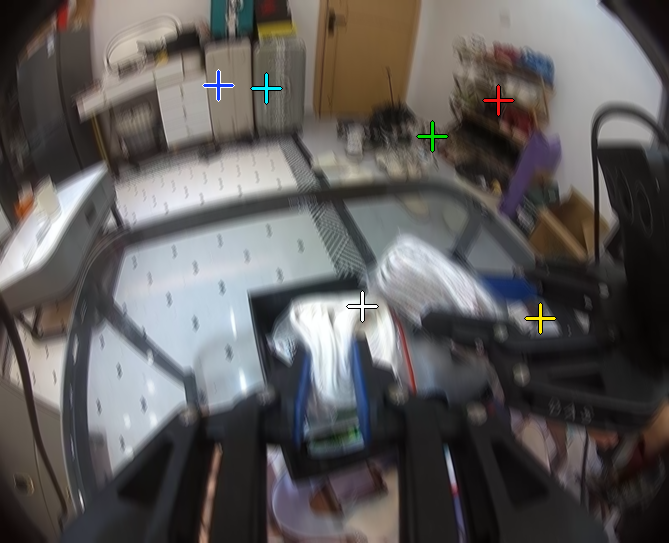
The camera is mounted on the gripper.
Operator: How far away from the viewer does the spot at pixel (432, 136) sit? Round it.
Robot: Around 1.7 metres.
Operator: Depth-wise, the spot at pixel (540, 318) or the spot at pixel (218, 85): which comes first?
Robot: Going with the spot at pixel (540, 318).
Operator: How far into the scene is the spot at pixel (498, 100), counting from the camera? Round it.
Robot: Maybe 1.1 metres.
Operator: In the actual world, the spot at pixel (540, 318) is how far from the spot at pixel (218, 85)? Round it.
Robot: Estimated: 1.9 metres.
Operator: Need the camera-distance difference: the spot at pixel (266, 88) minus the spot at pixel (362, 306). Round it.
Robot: Around 1.2 metres deeper.
